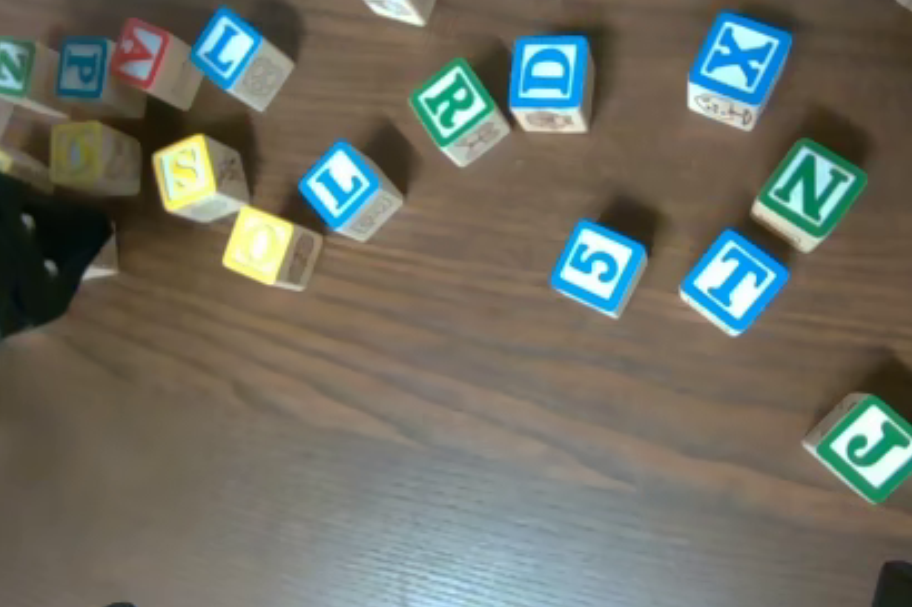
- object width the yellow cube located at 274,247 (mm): 39
